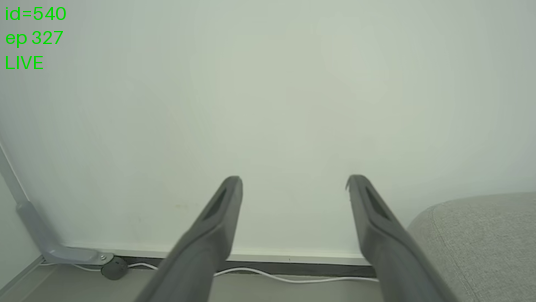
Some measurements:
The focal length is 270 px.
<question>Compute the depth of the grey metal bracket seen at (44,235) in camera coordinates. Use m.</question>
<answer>0.666</answer>
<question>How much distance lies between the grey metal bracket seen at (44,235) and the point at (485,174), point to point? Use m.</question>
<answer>0.959</answer>
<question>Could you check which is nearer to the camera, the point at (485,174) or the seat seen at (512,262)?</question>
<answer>seat seen at (512,262)</answer>
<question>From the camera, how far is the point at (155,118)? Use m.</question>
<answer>0.525</answer>
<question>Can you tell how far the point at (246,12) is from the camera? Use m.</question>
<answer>0.419</answer>
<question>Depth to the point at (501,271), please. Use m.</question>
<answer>0.219</answer>
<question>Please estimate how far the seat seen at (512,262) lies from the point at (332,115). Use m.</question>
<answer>0.307</answer>
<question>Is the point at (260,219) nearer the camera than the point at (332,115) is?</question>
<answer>No.</answer>
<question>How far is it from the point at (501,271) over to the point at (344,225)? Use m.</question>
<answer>0.332</answer>
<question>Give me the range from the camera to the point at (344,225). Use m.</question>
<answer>0.544</answer>
